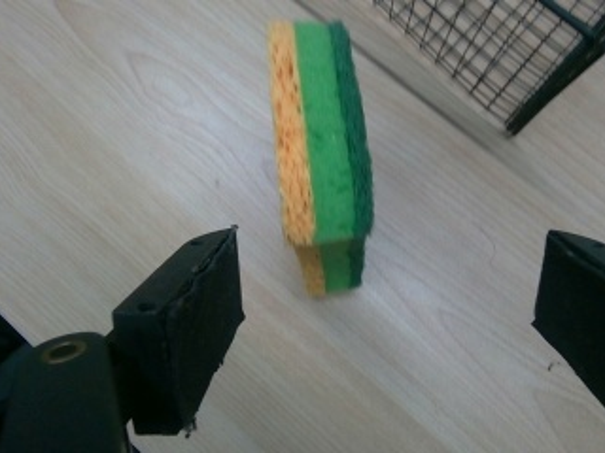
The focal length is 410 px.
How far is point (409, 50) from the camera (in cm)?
23.9
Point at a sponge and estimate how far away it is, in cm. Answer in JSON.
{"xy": [322, 150], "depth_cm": 11.1}
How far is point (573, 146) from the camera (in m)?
0.232
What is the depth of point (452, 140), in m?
0.227
